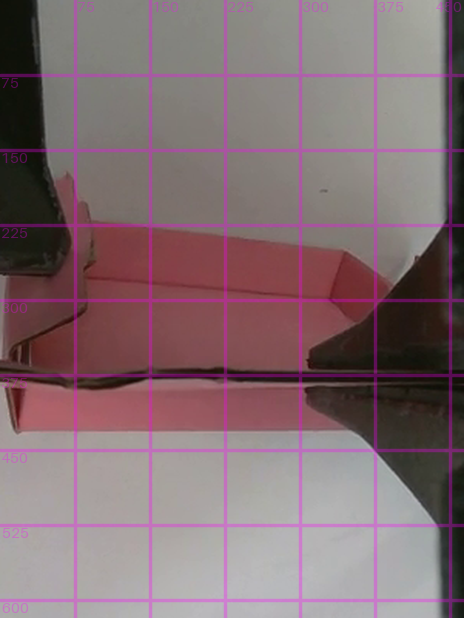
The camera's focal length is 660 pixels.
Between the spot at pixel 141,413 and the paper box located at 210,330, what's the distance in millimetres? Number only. 42
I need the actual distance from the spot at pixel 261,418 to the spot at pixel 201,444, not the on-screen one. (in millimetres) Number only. 137
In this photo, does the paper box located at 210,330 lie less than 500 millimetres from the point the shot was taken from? yes
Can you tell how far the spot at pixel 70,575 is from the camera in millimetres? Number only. 352
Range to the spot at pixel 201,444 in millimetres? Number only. 315
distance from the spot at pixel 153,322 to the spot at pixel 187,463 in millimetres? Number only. 136
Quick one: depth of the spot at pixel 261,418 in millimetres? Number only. 185
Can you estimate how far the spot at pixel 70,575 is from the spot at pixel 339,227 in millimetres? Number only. 238
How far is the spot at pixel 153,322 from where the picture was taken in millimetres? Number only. 204
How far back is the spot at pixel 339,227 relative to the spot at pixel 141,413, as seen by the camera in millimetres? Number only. 85
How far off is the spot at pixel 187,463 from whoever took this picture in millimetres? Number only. 321
